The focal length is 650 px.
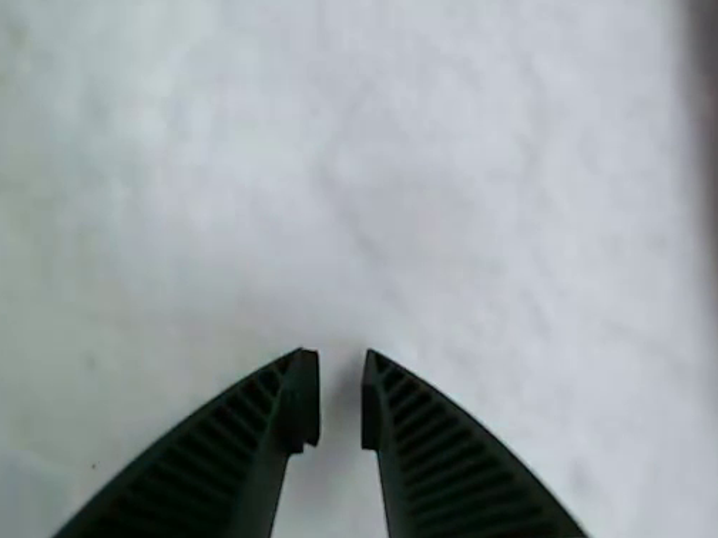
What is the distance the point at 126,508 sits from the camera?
8.7 cm

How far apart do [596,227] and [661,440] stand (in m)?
0.056

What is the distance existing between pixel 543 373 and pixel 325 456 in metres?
0.057

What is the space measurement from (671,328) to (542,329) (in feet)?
0.104

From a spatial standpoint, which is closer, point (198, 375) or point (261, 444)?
point (261, 444)

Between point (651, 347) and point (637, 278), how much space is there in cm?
1.8

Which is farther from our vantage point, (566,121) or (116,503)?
(566,121)

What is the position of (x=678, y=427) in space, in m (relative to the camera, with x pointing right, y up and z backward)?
(0.079, -0.039, -0.164)

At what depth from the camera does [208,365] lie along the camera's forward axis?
0.153 m

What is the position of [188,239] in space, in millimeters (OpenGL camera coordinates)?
(-40, 7, -150)

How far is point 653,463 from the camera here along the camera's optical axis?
16.5 centimetres

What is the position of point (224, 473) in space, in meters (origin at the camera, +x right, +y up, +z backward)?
(-0.020, -0.030, -0.094)

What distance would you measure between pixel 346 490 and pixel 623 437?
70 mm

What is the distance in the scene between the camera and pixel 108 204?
147mm

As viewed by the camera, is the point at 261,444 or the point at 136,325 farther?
the point at 136,325

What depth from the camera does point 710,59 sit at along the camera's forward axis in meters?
0.156

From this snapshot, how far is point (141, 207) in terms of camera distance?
148mm

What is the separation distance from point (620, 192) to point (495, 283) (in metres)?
0.037

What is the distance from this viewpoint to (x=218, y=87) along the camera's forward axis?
14.7 centimetres

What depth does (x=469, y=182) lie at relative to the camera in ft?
0.505

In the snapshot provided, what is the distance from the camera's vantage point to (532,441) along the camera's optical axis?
16.2 cm
